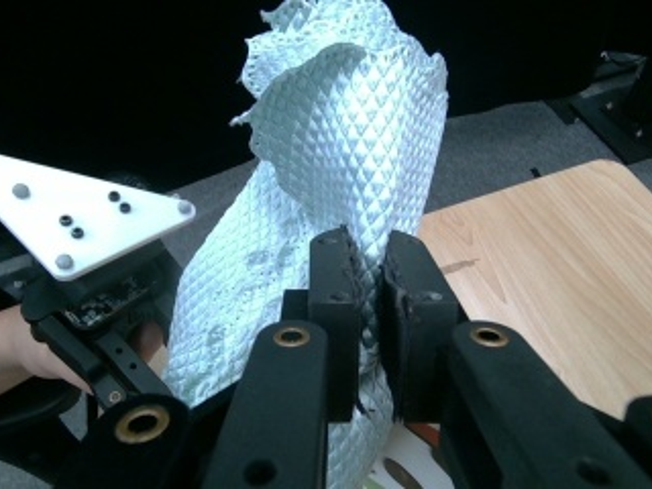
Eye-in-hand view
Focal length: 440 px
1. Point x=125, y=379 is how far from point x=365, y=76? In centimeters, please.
Approximately 17.6 cm.
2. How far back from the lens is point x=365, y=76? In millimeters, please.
Approximately 97 mm.
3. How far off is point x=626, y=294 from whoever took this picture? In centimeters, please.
Approximately 40.2 cm.
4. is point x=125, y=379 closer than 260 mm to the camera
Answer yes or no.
Yes.
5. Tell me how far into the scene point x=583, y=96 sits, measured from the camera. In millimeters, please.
Approximately 1392 mm.
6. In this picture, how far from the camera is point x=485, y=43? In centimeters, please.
Approximately 109.0 cm.
